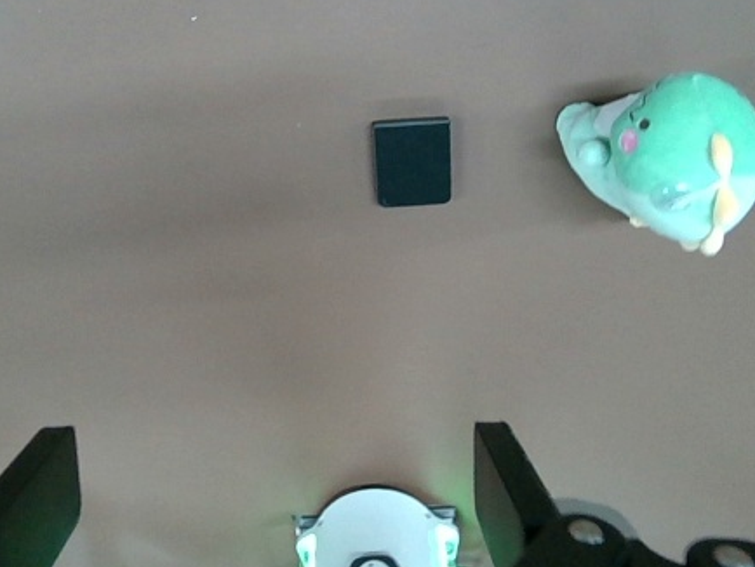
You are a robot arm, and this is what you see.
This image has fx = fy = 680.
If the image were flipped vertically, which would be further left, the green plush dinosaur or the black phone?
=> the black phone
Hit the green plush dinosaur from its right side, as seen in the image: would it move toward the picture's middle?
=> yes
